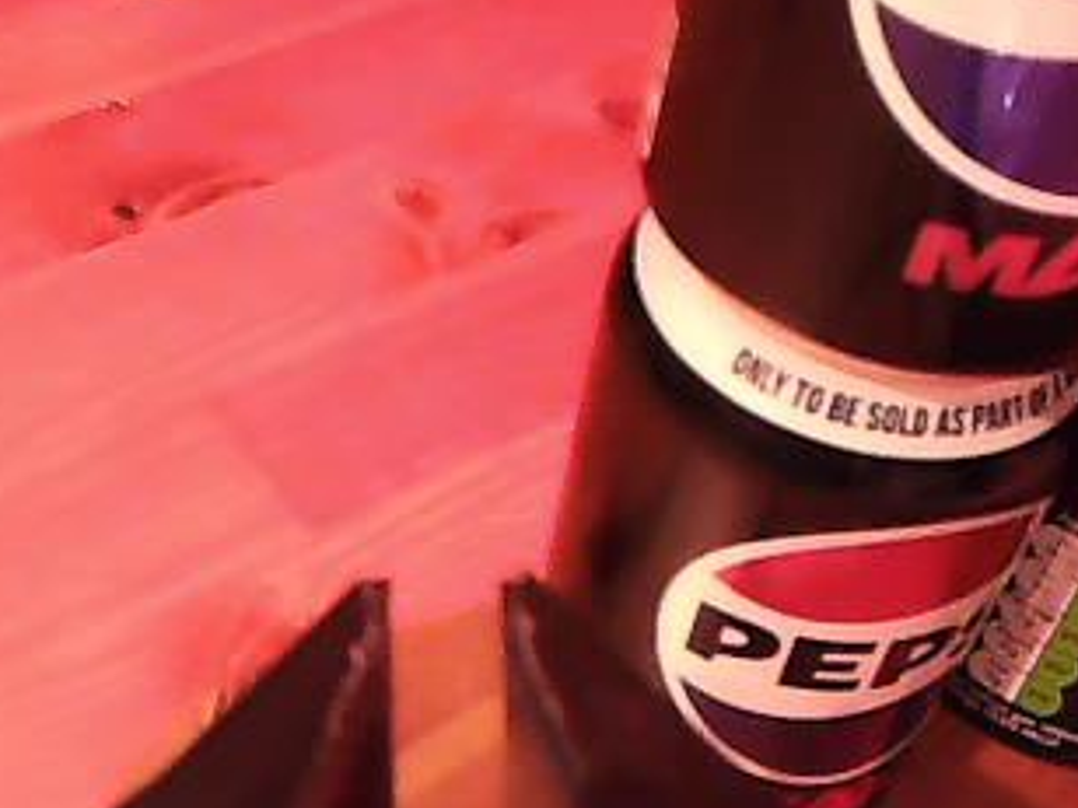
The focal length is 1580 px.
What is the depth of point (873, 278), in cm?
17.2
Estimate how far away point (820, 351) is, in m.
0.184
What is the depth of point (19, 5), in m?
0.418
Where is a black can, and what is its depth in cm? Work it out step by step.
Position in the image: (792, 526)
Opposite edges: (571, 459), (984, 602)
Apparent span = sqrt((984 - 571)^2 + (602 - 459)^2) = 437 px
Physical span: about 5.8 cm
Depth = focal length * physical span / apparent span = 1580 * 5.8 / 437 = 21.0 cm
